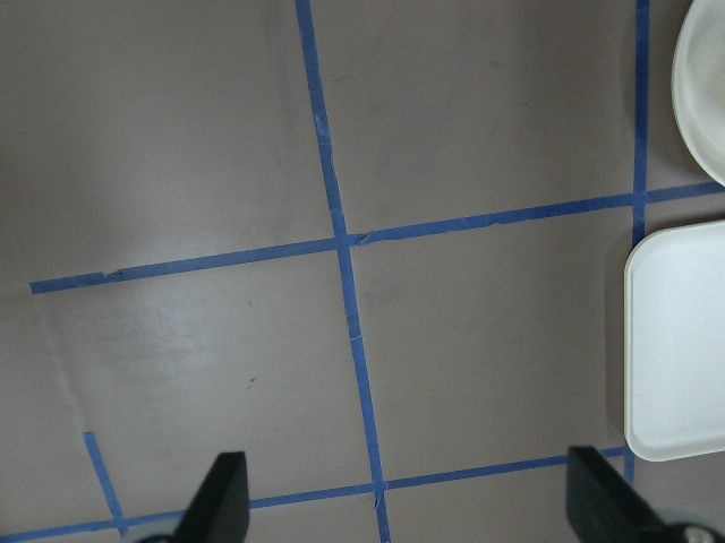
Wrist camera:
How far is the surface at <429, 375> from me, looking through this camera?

18.0 inches.

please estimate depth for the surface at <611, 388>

18.5 inches.

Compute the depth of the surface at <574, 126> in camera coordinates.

15.5 inches.

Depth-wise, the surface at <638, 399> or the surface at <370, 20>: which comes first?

The surface at <370, 20>.

